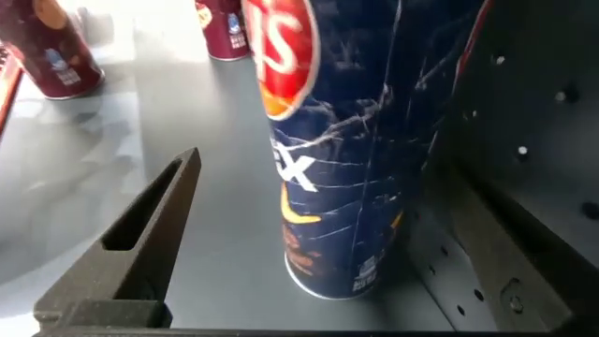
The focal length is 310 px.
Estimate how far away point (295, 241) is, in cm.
14.1
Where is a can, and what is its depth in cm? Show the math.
Pixel: (42, 41)
Endpoints: (20, 63), (73, 26)
Span in the image = sqrt((73 - 20)**2 + (63 - 26)**2) = 65 px
Actual span ~ 6.2 cm
Distance from the camera = focal length * actual span / span in the image = 310 * 6.2 / 65 = 29.6 cm
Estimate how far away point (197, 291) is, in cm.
19.8
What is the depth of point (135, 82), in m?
0.35
